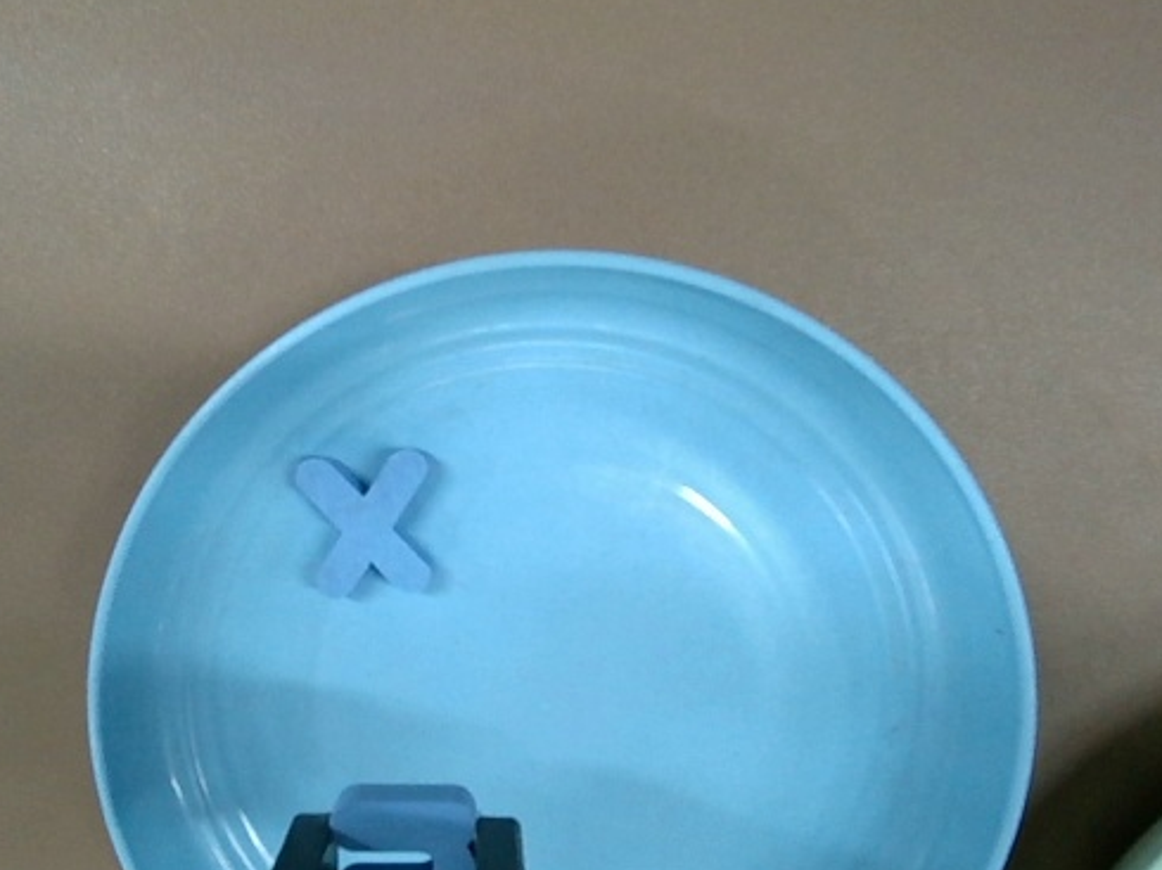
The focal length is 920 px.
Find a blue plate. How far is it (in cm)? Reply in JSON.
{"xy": [696, 605], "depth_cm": 20.7}
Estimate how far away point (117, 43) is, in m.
0.198
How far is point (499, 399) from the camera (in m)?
0.199
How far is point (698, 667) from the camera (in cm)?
21.0
